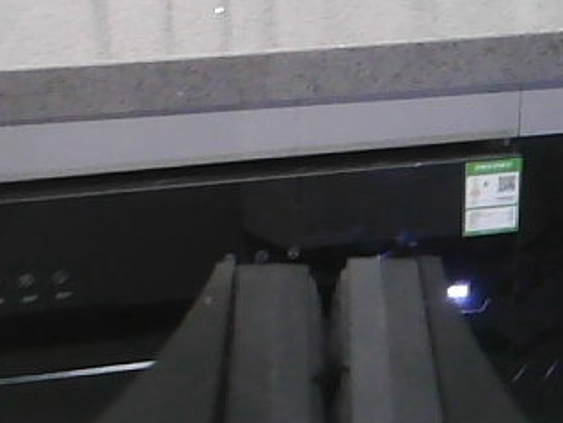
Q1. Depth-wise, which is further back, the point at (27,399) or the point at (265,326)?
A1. The point at (27,399)

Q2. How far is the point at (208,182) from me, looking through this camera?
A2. 0.665 m

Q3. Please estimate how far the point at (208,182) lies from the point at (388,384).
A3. 0.578 m

